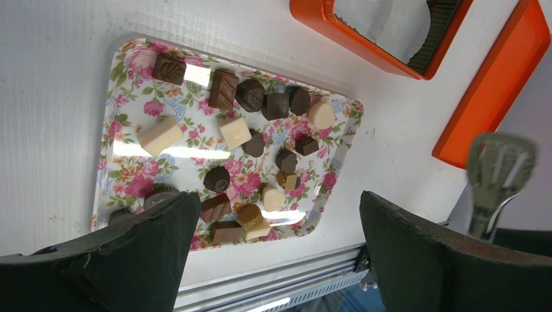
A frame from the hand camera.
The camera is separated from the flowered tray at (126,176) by 26 centimeters.
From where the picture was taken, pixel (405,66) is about 32 centimeters away.
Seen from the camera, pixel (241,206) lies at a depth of 35 centimeters.
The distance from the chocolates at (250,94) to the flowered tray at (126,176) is 14 centimeters.
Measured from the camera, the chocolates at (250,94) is 28 centimeters away.
